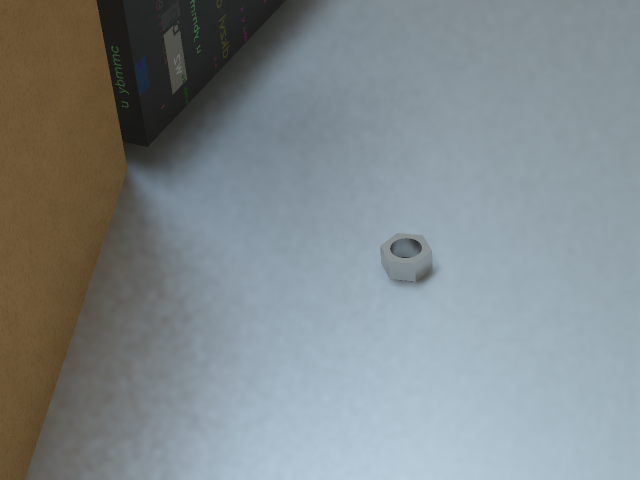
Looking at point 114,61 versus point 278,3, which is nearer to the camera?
point 114,61

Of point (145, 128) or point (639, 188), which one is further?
point (145, 128)

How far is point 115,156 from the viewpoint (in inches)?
16.97

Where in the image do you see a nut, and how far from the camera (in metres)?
(406, 249), 0.400 metres

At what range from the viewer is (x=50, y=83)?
0.364 metres

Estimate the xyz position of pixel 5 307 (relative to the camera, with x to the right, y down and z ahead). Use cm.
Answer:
(-7.4, 1.6, 32.9)

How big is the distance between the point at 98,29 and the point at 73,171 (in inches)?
1.97

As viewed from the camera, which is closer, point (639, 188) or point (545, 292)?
point (545, 292)

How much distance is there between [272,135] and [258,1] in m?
0.071

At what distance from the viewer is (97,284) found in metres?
0.401

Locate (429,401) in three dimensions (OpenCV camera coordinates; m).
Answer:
(0.028, 0.041, 0.356)

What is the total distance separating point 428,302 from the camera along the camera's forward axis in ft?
1.265

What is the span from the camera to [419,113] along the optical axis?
0.460 metres

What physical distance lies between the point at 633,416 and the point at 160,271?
14.0 centimetres

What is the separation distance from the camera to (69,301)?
38.2cm

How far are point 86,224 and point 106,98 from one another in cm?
4.4

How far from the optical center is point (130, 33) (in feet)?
1.406

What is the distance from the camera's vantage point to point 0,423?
0.326m
